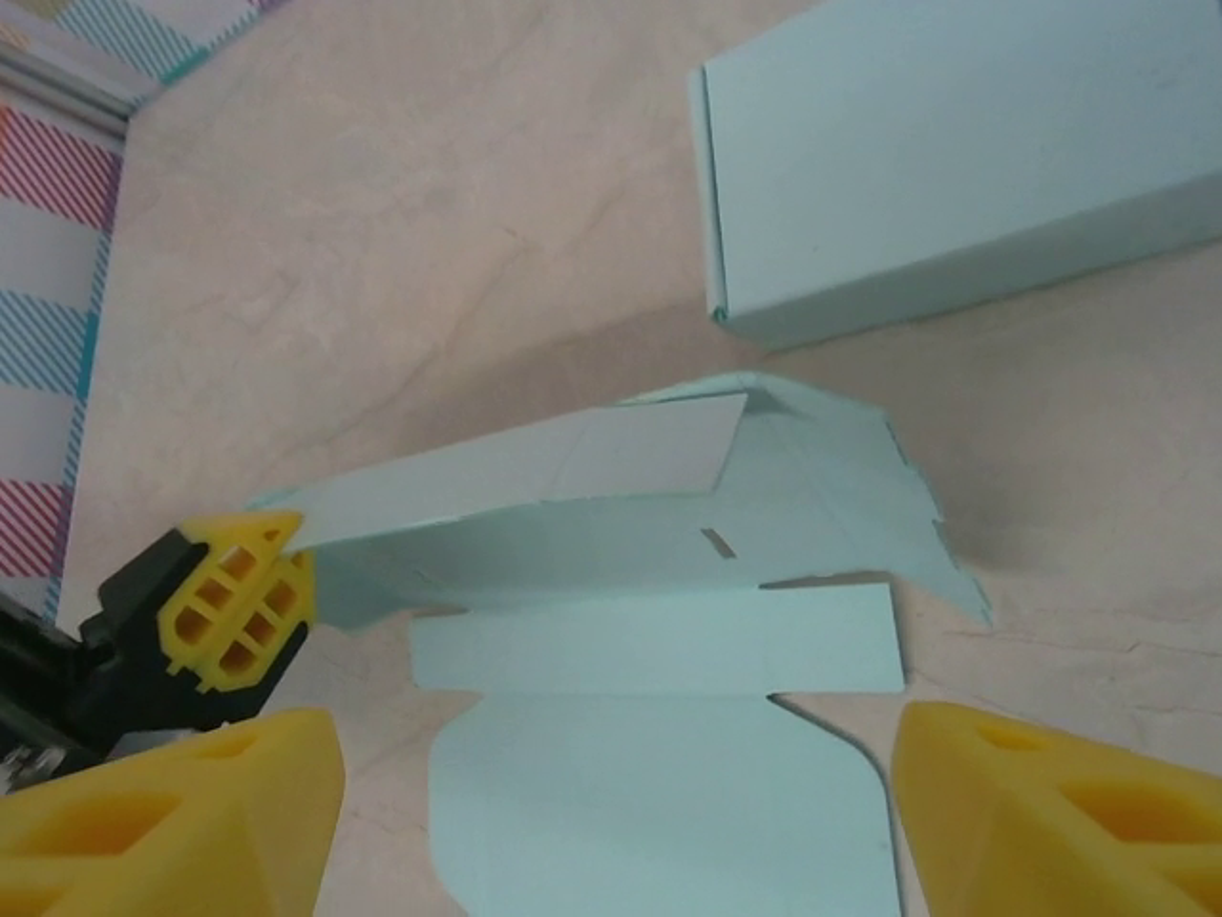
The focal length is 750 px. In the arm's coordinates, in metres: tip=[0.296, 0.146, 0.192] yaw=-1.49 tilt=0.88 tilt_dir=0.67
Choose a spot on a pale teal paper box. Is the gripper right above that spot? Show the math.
Pale teal paper box: at (650, 640)
Going straight down, the gripper lands at: (931, 679)
Error right in the picture ≈ -0.104 m
Error up in the picture ≈ 0.013 m
Picture right, in the arm's axes = (cos(yaw), sin(yaw)) = (cos(-1.49), sin(-1.49)) = (0.081, -0.997)
Picture up, in the arm's axes = (-sin(yaw), cos(yaw)) = (0.997, 0.081)
Move = error right * picture right + error up * picture up = -0.104 * (0.081, -0.997) + 0.013 * (0.997, 0.081) = (0.005, 0.105) m
Target = tip + move = (0.296, 0.146) + (0.005, 0.105) = (0.301, 0.251) m
Length of the move = sqrt(0.005^2 + 0.105^2) = 0.105 m
Lined up (within 0.02 m)? 0.105 >= 0.02, so no
